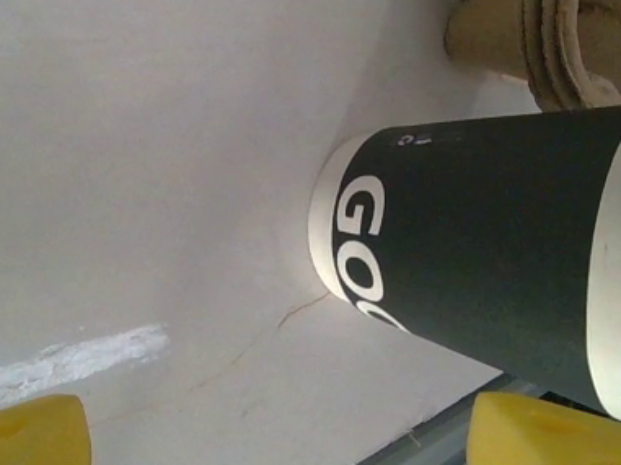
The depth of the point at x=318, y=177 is 21.1cm.
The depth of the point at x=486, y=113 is 28.4cm.
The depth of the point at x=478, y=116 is 27.8cm.
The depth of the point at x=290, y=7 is 19.2cm.
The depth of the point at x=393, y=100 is 23.4cm.
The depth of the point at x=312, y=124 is 20.5cm.
